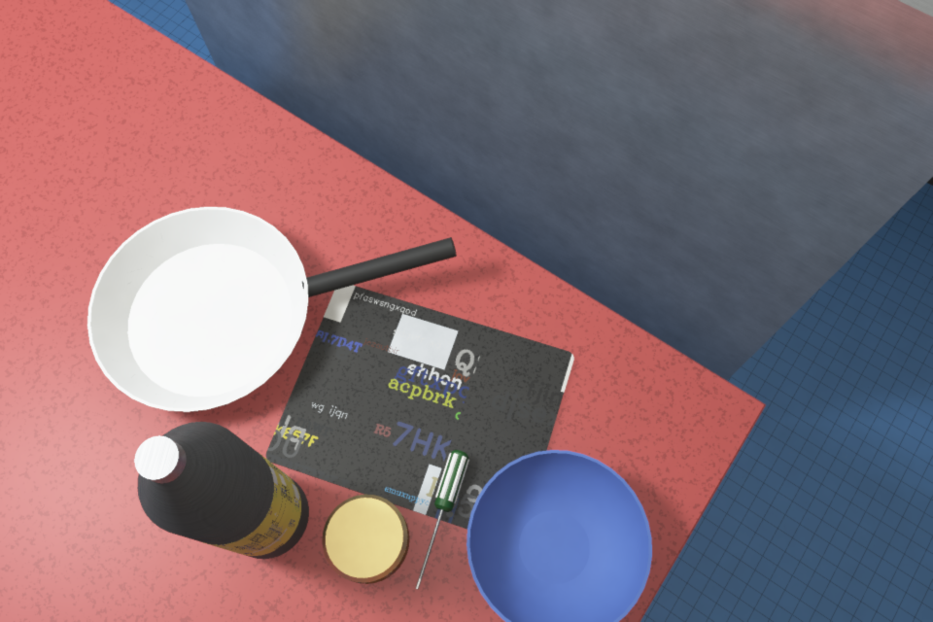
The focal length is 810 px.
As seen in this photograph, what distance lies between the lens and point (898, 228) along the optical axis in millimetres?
1955

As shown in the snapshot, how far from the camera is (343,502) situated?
820mm

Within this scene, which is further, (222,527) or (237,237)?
(237,237)

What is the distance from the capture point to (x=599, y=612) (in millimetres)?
779

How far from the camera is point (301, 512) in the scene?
0.814m

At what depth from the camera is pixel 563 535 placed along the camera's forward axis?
830mm

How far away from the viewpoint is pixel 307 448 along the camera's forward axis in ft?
2.857

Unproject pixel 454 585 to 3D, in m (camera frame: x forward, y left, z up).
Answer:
(0.821, 0.012, -0.277)

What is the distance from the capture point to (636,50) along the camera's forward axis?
0.955 m

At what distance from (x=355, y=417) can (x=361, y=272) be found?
6.20 inches

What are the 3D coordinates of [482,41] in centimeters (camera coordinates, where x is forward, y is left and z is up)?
(112.6, -2.2, 37.4)

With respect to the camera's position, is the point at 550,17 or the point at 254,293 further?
the point at 550,17

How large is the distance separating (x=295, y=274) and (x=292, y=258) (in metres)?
0.019

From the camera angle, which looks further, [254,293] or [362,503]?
[254,293]

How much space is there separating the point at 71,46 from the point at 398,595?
820 millimetres

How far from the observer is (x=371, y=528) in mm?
808

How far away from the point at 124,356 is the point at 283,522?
293 millimetres
